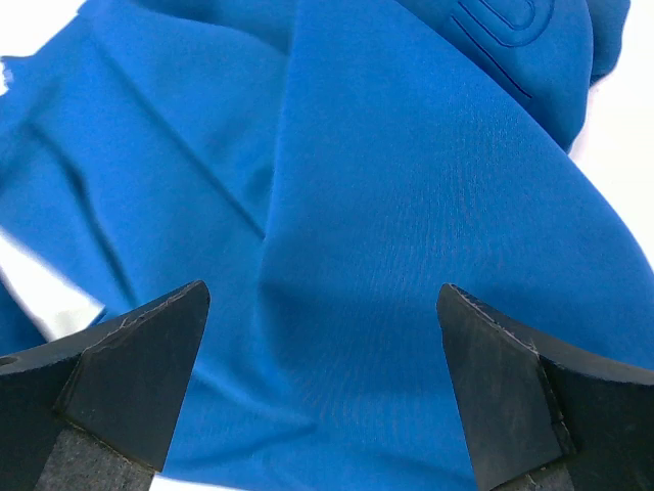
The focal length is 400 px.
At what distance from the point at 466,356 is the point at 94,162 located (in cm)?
21.9

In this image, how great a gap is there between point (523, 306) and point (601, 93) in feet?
0.557

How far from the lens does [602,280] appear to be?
16.4 cm

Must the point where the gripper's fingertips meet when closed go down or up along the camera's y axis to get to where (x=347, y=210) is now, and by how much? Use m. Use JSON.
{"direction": "up", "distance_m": 0.034}

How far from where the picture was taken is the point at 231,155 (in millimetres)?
214

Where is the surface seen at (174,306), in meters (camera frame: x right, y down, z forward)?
(-0.049, 0.019, 0.121)

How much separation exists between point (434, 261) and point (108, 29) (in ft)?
0.724

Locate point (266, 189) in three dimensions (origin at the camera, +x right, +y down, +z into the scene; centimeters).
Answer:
(-3.6, -2.8, 21.2)

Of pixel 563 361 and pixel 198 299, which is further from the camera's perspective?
pixel 198 299

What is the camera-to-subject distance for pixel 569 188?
170mm

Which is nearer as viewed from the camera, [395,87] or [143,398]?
[143,398]

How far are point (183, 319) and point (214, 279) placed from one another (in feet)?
0.248

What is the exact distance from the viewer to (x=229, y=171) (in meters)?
0.213

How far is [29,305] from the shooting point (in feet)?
0.977

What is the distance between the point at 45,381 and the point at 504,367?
3.60 inches

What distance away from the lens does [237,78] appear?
0.720 ft

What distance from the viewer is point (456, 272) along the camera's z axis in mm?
174

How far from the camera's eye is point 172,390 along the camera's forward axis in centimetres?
12.0

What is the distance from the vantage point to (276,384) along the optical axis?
181 millimetres

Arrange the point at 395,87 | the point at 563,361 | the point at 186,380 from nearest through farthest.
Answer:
the point at 563,361 → the point at 186,380 → the point at 395,87

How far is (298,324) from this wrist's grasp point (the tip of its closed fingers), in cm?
3.9

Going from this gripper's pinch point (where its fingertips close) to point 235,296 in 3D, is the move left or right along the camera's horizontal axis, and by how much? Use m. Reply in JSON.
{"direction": "left", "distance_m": 0.045}

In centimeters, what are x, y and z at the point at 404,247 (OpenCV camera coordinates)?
(3.1, 0.2, 17.9)

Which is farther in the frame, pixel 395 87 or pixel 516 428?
pixel 395 87

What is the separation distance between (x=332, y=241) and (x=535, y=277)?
88mm

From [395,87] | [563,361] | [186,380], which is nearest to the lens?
[563,361]

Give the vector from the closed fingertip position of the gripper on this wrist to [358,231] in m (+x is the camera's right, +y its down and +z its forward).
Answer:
(0.016, -0.024, 0.033)
